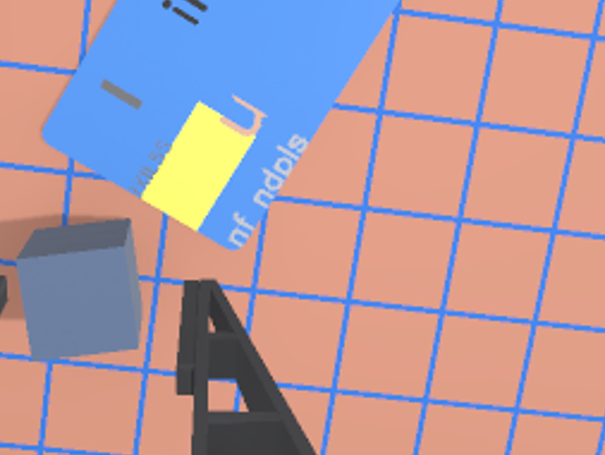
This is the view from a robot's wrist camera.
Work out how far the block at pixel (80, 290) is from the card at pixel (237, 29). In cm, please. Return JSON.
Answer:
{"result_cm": 6.7}
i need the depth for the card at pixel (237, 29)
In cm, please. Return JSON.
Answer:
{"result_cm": 17.4}
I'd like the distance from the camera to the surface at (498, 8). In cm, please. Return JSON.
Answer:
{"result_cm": 18.3}
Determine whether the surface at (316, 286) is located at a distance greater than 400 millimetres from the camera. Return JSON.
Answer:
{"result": false}
